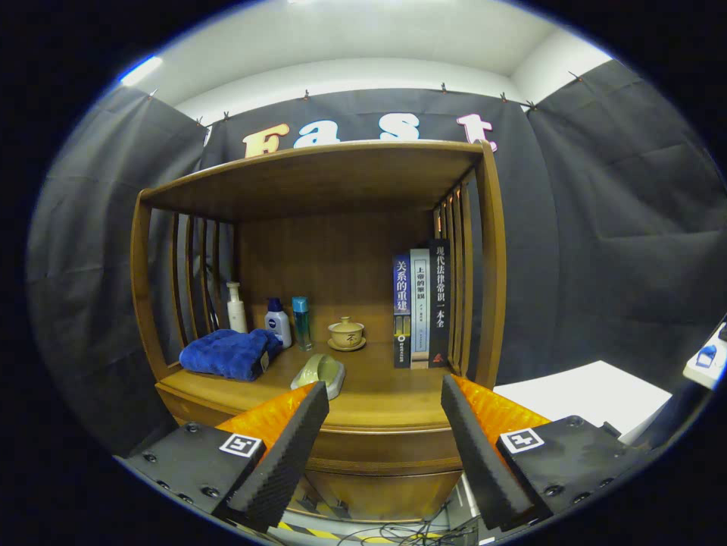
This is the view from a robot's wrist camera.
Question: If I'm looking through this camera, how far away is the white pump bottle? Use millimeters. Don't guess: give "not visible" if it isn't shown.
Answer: about 576 millimeters

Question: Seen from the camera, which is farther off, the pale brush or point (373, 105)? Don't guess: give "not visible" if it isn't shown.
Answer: not visible

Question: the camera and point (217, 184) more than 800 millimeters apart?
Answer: no

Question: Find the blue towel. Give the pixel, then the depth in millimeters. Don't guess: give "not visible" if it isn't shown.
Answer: (230, 353), 389 millimeters

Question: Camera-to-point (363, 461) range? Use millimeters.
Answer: about 253 millimeters

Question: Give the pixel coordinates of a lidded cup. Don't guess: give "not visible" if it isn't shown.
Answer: (347, 333)

